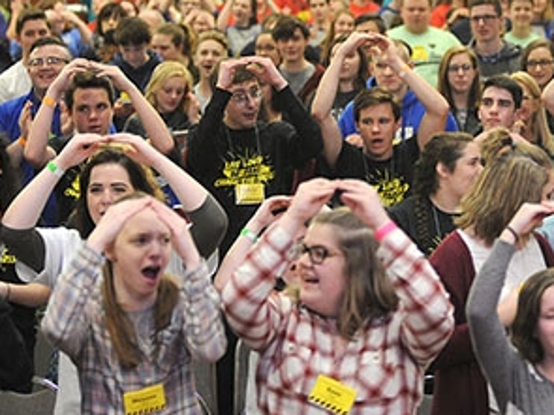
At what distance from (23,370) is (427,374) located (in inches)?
61.0

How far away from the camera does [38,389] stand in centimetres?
605

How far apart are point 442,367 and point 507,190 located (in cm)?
57

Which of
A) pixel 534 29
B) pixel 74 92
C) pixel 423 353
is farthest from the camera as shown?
pixel 534 29

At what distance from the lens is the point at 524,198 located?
18.5ft

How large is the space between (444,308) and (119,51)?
5997 millimetres

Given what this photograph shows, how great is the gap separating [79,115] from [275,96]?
0.82 metres

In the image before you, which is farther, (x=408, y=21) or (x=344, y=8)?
(x=344, y=8)

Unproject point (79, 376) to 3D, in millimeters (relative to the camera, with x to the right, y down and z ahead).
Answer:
(-531, 456, 5145)

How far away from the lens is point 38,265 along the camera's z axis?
19.7ft

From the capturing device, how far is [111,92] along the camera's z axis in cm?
795

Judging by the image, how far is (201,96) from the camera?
965cm

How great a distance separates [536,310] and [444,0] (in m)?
10.7

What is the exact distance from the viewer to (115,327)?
5023mm

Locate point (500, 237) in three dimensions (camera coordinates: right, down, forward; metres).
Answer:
(0.60, 0.08, 5.09)

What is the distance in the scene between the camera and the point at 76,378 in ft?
18.0

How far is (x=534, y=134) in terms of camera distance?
27.4ft

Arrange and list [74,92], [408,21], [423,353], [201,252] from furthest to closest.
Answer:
[408,21]
[74,92]
[201,252]
[423,353]

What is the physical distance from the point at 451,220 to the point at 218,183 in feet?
5.07

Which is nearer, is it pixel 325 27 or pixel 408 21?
pixel 408 21

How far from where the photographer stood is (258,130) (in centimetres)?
793

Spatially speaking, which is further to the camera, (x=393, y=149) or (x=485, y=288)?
(x=393, y=149)

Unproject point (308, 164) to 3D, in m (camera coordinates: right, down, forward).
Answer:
(0.13, -0.18, 7.99)
